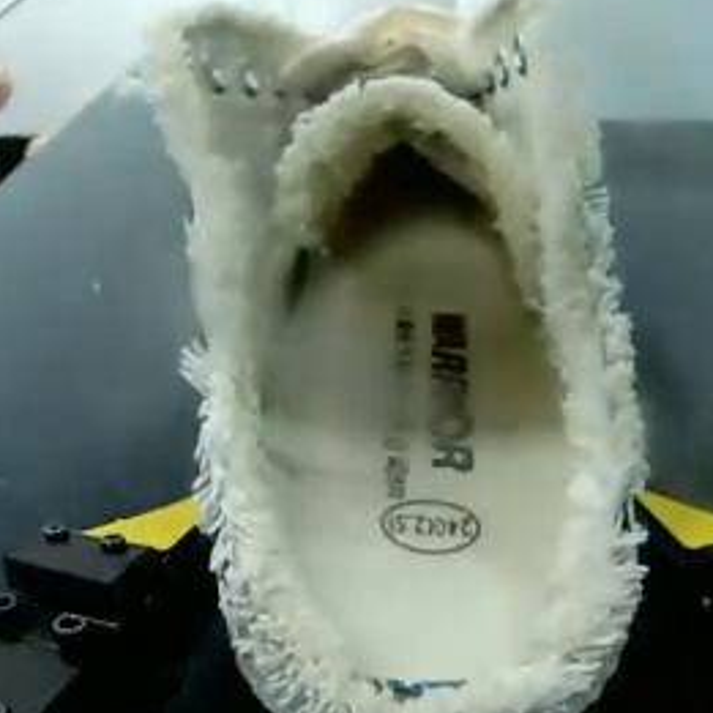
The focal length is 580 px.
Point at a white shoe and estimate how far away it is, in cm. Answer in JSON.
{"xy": [422, 427], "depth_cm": 11.3}
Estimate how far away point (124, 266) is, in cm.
21.3
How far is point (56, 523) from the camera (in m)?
0.116
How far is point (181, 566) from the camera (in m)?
0.079
